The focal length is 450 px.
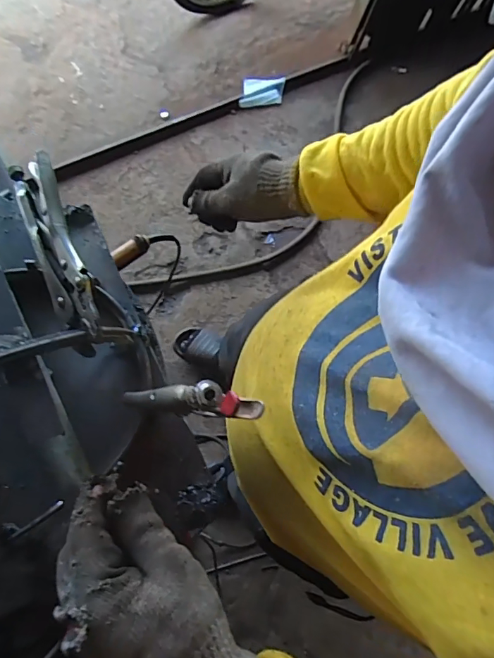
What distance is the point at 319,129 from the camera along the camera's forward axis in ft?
5.105

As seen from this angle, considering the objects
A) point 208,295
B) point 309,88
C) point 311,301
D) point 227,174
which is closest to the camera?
point 311,301

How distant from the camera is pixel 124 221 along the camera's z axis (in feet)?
4.511

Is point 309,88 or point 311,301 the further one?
point 309,88

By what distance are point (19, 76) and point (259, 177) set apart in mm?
1453

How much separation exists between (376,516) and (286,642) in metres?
1.155

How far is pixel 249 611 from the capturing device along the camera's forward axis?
1.130 metres

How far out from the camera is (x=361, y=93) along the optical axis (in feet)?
5.260

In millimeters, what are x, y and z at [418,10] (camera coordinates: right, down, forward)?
(541, -1019, 1624)

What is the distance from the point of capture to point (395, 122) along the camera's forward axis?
1.368ft

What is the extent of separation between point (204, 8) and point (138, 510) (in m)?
1.864

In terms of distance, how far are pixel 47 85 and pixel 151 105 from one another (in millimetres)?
349

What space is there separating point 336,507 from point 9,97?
1.700m

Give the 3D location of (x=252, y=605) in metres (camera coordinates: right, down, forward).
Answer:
(0.014, 0.728, 1.137)

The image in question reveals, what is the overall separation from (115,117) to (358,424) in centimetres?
152.0

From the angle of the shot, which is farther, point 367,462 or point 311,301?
point 311,301

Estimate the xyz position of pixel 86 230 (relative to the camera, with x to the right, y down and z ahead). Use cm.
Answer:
(-16.6, -10.0, 45.8)

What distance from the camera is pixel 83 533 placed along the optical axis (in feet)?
0.833

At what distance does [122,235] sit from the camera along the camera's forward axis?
4.502ft

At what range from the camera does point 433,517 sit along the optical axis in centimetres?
19.9

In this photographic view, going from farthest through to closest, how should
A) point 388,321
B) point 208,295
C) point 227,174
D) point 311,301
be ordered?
1. point 208,295
2. point 227,174
3. point 311,301
4. point 388,321

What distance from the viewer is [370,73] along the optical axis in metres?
1.633
